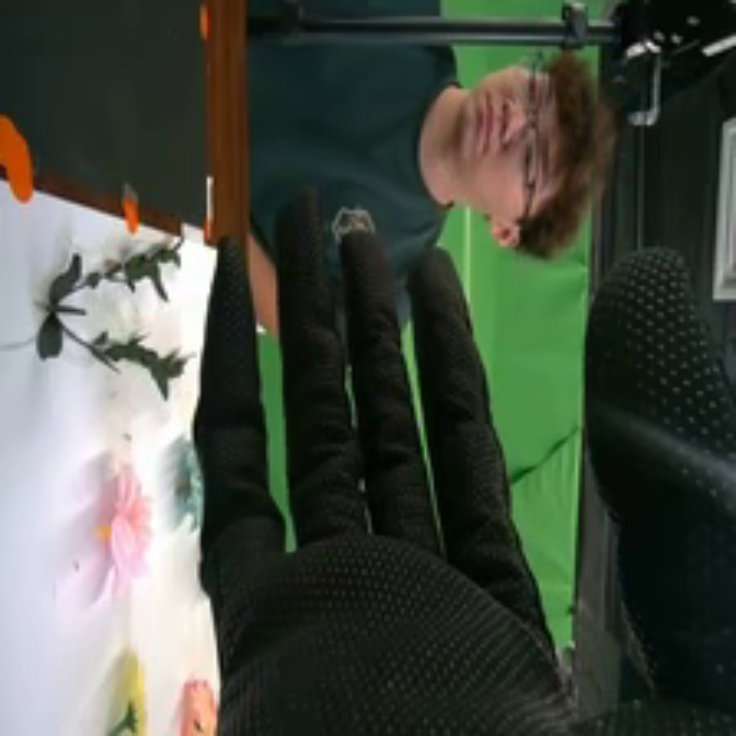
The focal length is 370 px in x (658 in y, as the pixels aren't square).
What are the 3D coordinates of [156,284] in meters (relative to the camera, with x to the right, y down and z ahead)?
(-0.168, -0.036, 0.288)

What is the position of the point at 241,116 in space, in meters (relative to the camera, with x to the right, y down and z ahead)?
(-0.168, -0.181, 0.479)

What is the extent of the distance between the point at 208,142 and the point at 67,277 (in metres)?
0.201

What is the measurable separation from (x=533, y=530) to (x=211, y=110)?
1502mm

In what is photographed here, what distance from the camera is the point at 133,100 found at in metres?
0.259

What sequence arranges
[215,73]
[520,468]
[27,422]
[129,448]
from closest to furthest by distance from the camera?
1. [27,422]
2. [129,448]
3. [215,73]
4. [520,468]

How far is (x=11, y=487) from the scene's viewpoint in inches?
6.83

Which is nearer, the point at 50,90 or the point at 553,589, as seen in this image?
the point at 50,90

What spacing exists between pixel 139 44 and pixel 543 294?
58.43 inches

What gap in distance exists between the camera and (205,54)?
1.213ft

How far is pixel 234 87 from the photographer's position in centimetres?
45.2

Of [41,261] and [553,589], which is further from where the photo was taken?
[553,589]

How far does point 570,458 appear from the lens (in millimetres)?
1503

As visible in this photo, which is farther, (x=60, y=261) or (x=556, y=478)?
(x=556, y=478)

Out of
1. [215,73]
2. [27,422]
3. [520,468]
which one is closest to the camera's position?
[27,422]

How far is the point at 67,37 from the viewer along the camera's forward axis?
0.666 ft

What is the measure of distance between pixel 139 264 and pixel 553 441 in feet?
5.064

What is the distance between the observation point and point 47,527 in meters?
0.193

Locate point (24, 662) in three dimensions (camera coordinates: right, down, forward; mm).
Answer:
(-170, 82, 181)

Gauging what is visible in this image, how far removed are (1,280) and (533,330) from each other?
155.2cm

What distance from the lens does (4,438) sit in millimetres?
170

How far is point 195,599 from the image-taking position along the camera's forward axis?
1.163ft

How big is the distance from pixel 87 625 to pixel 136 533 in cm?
3.8
